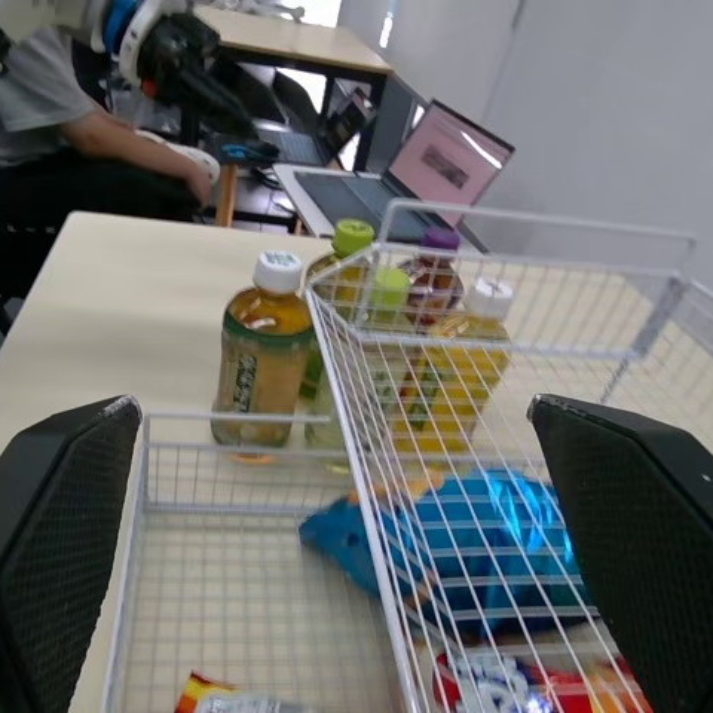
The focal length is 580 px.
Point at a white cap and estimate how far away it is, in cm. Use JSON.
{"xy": [278, 274], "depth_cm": 35.4}
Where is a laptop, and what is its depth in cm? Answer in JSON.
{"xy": [449, 159], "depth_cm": 113.9}
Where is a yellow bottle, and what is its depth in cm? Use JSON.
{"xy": [452, 379], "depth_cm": 38.4}
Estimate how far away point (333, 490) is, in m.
0.40
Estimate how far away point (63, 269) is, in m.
0.59
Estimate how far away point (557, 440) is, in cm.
9.5
